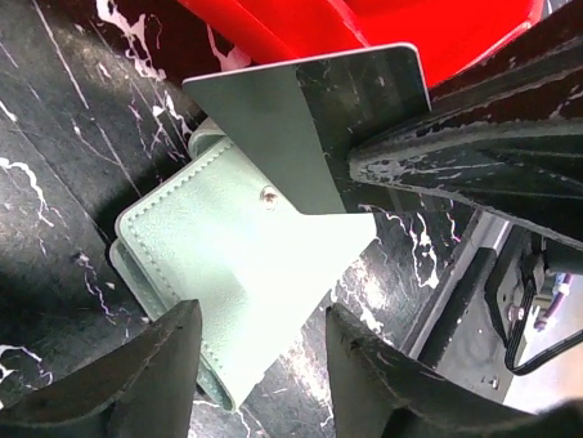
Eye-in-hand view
real distance point (331, 434) to point (578, 312): 435 millimeters.
viewer distance to point (578, 312): 555 millimeters.
range to point (103, 36): 140 millimeters.
3D distance between point (454, 47) and point (308, 333): 124 millimeters.
